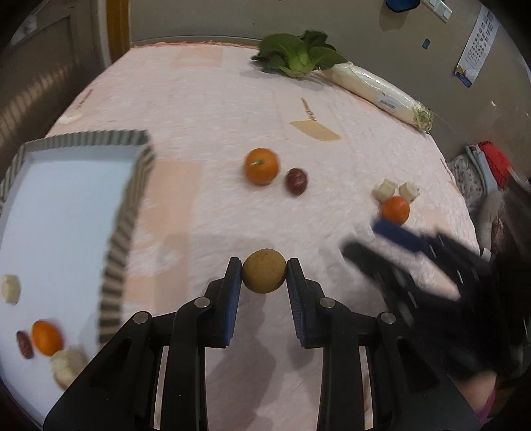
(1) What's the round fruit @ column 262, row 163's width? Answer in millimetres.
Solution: 31 mm
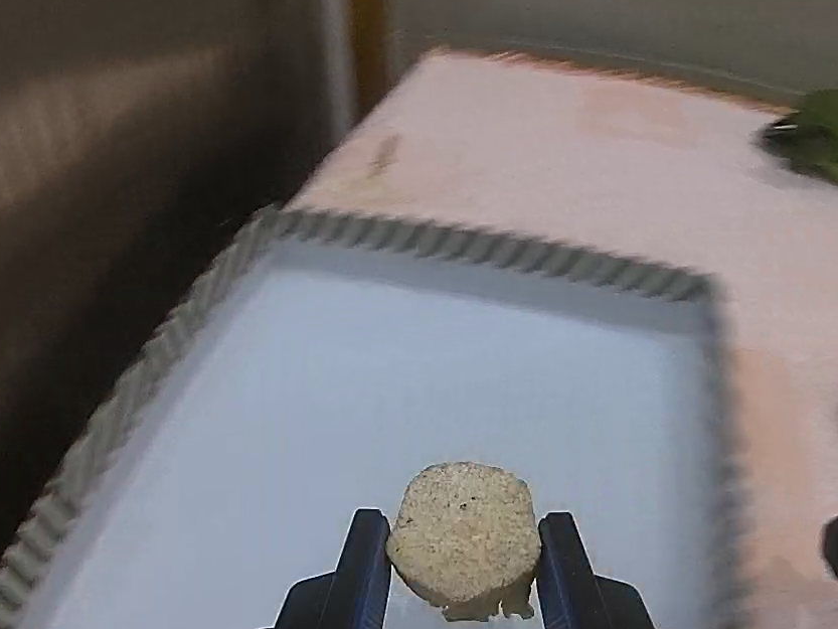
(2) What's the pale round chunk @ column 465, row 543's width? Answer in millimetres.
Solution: 28 mm
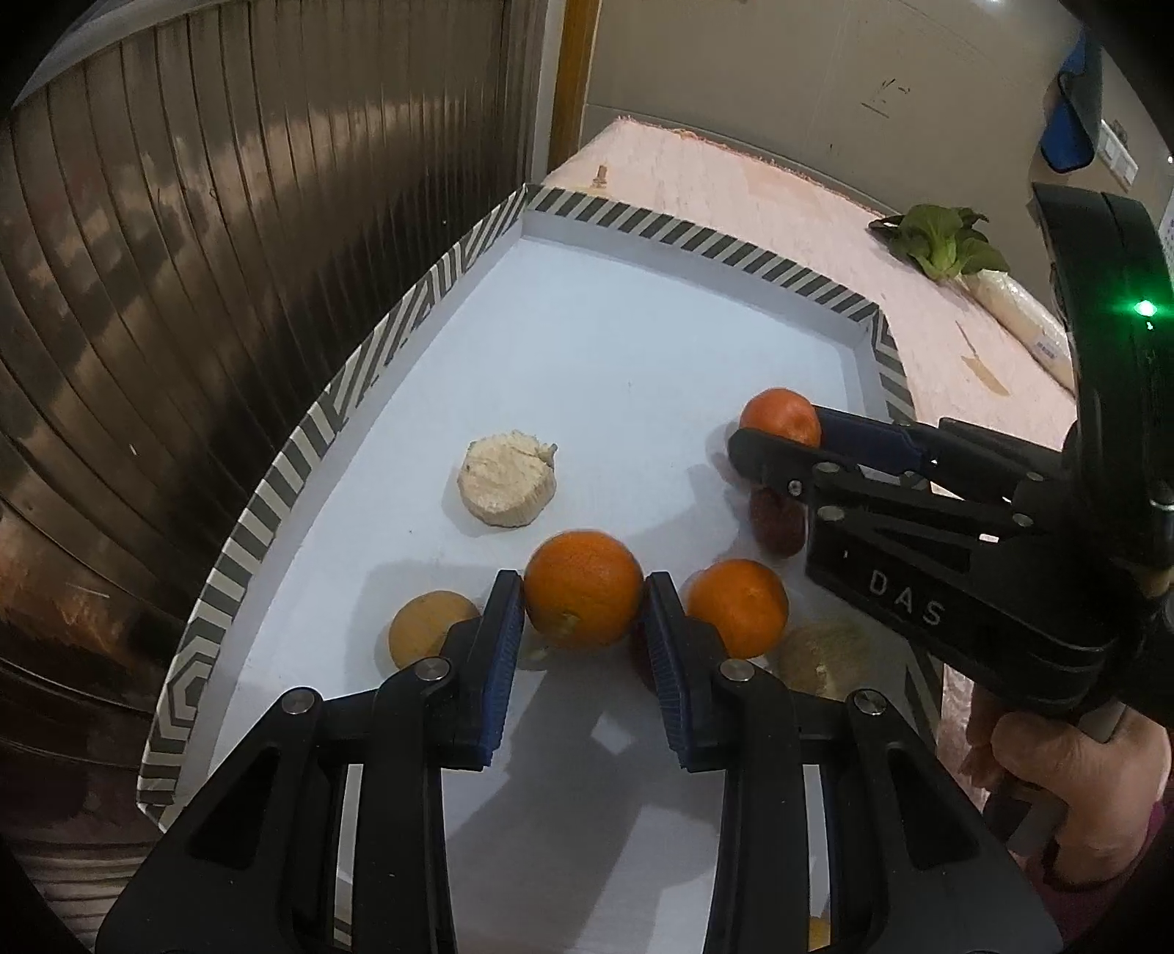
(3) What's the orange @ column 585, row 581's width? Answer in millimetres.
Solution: 29 mm
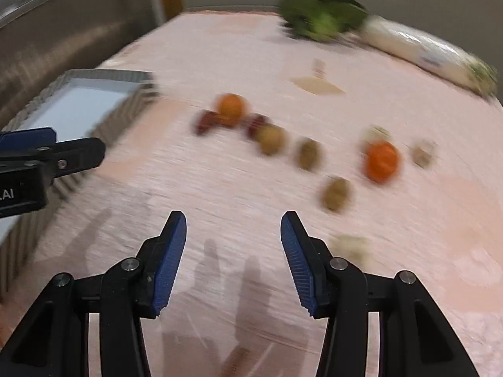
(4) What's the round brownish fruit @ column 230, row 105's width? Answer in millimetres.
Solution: 29 mm
